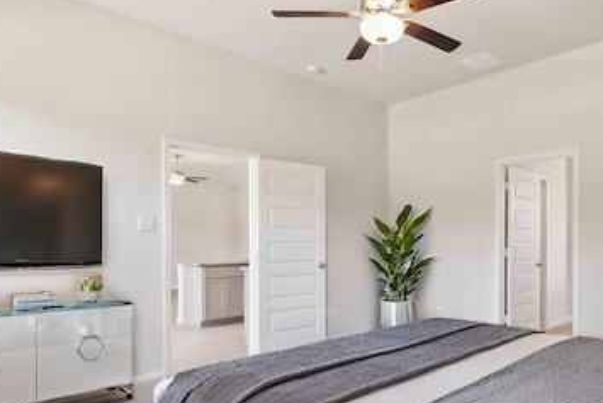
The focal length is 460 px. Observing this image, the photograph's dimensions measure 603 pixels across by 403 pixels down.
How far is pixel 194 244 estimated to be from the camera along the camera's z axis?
31.4ft

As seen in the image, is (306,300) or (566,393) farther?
(306,300)

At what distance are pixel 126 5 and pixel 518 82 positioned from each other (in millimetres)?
3577

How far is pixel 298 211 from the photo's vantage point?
16.3 ft

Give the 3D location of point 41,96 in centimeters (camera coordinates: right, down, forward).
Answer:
(-181, -73, 380)

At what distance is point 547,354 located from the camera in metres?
2.11

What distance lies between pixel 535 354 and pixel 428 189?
3431mm

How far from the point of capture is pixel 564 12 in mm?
3403

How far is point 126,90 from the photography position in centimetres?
416

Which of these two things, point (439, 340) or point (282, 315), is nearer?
point (439, 340)

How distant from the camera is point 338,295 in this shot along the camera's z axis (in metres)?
5.31

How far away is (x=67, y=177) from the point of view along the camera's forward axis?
3.80 m

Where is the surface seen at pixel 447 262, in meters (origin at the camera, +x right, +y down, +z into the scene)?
(1.73, 0.72, 5.13)

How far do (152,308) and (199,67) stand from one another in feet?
7.16

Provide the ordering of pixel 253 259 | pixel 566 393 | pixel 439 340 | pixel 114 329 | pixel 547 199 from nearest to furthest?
pixel 566 393
pixel 439 340
pixel 114 329
pixel 253 259
pixel 547 199

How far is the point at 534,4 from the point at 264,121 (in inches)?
106

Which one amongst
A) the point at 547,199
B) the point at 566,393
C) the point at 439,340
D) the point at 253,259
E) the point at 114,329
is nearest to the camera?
the point at 566,393

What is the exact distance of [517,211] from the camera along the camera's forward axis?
15.9 ft

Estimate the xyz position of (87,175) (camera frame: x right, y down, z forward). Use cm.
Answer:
(-157, -17, 388)

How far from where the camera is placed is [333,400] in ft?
5.22

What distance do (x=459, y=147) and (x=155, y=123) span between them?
3.12 meters

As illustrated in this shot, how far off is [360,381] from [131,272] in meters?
2.73
